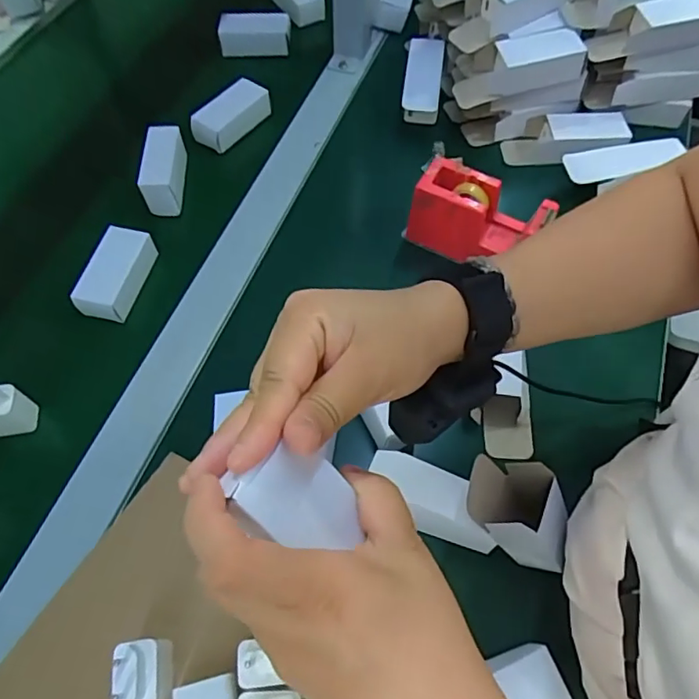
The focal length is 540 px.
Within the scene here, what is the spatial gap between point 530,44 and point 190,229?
45.5cm

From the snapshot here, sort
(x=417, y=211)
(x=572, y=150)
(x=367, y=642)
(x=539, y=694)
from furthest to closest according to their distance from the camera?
1. (x=572, y=150)
2. (x=417, y=211)
3. (x=539, y=694)
4. (x=367, y=642)

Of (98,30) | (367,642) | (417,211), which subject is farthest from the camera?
(98,30)

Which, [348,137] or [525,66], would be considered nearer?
[525,66]

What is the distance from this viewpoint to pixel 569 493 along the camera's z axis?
0.492 meters

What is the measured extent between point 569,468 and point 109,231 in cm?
49.5

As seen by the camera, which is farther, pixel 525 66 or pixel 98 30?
pixel 98 30

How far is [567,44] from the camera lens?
23.00 inches

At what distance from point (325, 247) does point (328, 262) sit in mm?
22

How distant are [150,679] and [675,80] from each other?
0.751m

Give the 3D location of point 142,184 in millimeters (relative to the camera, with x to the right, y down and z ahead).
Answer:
(-216, -172, 566)

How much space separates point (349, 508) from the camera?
0.749 ft

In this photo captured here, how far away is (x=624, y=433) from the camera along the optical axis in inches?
19.06

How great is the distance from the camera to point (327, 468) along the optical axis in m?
0.230

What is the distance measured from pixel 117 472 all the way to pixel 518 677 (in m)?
0.448

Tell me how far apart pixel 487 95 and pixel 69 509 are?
621 mm

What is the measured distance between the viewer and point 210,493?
0.625ft

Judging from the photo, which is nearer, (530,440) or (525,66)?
(530,440)

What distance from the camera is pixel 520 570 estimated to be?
424 millimetres

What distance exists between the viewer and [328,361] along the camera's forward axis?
0.229 metres

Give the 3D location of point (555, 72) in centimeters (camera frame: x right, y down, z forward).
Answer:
(22.3, -29.9, 58.8)

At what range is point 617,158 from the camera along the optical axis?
1.947ft

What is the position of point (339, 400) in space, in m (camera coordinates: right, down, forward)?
(-0.004, 0.021, 0.222)
